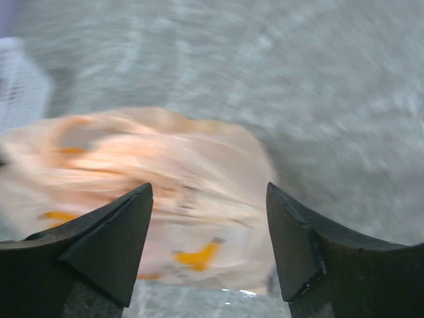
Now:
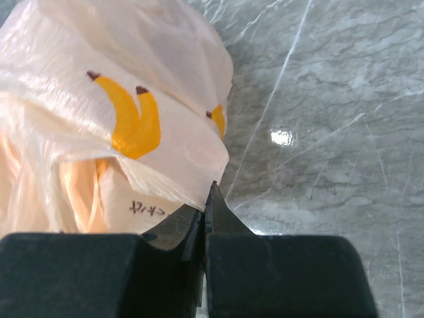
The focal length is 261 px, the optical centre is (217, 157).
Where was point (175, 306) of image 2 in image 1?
on the gripper
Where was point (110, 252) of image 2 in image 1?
on the gripper
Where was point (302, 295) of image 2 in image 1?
on the gripper
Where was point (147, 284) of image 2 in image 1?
on the gripper
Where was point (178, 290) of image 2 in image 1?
on the gripper
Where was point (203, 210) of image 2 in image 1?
on the gripper
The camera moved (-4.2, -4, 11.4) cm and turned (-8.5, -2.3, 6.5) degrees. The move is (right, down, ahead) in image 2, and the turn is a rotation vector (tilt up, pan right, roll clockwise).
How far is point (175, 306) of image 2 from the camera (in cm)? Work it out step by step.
In image 1: it moves with the camera, so can't triangulate
Depth by eye ~ 6.0 cm
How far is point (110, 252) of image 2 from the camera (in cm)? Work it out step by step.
In image 1: it moves with the camera, so can't triangulate
Depth by eye ~ 3.3 cm
